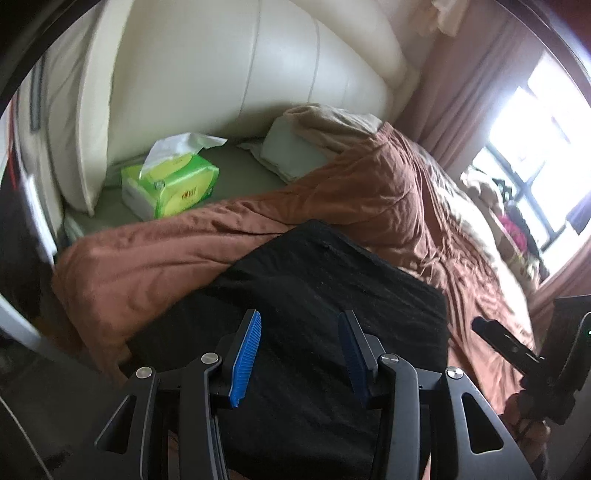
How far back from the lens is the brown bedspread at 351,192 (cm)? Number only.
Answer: 40.3
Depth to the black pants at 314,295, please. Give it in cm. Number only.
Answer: 20.0
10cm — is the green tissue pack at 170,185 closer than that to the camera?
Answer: Nope
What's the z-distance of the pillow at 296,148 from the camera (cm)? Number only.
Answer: 43.7
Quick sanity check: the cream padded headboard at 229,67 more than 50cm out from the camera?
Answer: Nope
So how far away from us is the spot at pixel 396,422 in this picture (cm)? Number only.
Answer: 4.3
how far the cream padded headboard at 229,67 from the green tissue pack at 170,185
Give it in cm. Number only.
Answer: 23.4
